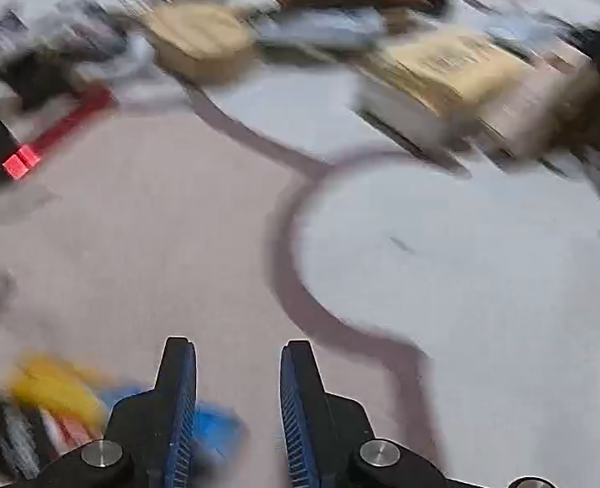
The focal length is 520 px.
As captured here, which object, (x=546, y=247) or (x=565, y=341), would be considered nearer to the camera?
(x=565, y=341)

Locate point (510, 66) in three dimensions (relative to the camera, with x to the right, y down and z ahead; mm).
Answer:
(103, -83, 224)

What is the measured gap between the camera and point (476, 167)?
215mm

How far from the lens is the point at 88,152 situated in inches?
9.72

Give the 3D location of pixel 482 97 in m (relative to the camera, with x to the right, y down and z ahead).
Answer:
(0.082, -0.064, 0.214)

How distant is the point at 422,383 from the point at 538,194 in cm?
10.2

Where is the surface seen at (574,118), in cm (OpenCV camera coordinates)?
(12.6, -5.5, 20.7)

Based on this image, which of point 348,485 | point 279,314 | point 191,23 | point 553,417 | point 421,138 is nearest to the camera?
point 348,485

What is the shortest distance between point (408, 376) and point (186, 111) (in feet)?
0.595

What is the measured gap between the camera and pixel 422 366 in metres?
0.155

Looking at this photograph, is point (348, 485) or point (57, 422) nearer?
point (348, 485)

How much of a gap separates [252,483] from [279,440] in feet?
0.049

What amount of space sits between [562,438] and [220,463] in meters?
0.102

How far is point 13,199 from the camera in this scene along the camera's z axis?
22.5 centimetres

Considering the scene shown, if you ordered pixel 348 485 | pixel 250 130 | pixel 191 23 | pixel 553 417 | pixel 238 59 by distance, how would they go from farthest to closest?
pixel 191 23
pixel 238 59
pixel 250 130
pixel 553 417
pixel 348 485

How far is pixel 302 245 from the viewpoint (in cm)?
19.3

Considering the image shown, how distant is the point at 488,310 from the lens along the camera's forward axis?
167mm

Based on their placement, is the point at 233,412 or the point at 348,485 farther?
the point at 233,412

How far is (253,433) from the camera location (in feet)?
0.472

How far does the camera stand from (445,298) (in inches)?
6.76

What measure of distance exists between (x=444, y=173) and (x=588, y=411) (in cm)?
11.5

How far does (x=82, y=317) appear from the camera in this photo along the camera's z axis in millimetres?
176

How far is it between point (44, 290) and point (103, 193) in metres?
0.057
